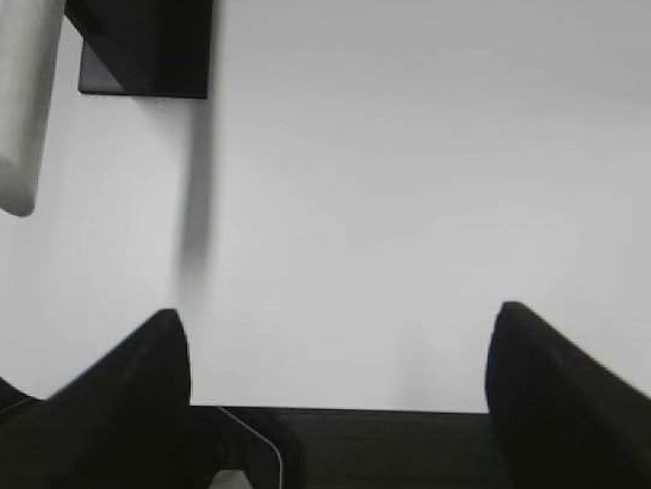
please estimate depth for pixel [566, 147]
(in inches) 14.3
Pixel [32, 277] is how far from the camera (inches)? 13.9
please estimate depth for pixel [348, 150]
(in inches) 14.3
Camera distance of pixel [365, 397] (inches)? 13.6
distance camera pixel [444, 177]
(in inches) 14.2
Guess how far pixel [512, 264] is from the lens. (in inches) 13.9
